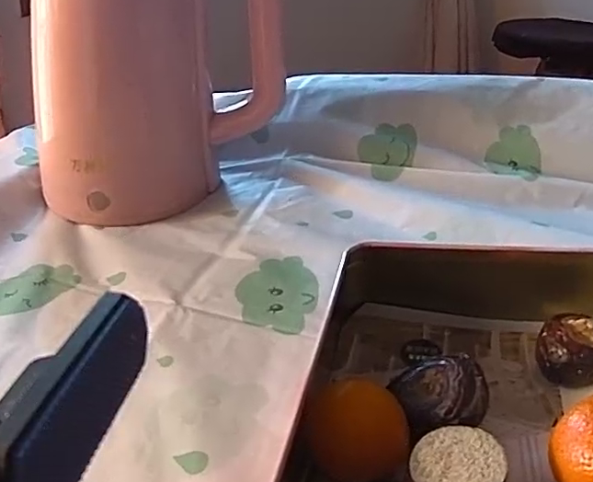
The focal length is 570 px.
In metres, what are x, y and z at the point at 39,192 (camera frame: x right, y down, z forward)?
(-0.198, -0.029, 0.400)

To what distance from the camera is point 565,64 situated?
1.835 meters

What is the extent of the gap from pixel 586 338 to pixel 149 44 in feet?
0.987

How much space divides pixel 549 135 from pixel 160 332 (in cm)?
30.9

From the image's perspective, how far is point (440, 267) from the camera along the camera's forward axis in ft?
0.831

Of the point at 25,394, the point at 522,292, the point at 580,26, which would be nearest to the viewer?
the point at 25,394

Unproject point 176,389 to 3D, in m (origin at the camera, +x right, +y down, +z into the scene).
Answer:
(-0.053, 0.066, 0.238)

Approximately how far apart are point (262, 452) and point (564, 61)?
79.95 inches

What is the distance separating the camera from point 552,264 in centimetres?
23.8

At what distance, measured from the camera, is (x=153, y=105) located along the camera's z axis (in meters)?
0.356

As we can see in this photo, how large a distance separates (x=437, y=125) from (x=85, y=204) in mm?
267

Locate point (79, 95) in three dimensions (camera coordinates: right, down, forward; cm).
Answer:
(-14.4, -8.9, 33.9)

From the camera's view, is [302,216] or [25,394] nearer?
[25,394]

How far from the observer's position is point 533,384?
8.85 inches

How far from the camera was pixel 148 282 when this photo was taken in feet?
1.023

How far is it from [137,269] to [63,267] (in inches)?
1.99

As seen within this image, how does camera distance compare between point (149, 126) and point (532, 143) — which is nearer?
point (149, 126)

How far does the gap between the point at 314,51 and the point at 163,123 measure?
4.664 feet

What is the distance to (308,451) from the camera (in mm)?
186

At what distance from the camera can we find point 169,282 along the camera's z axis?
0.310 meters

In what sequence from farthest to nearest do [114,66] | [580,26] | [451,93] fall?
[580,26] → [451,93] → [114,66]

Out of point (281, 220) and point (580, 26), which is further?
point (580, 26)

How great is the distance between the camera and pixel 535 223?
13.00 inches
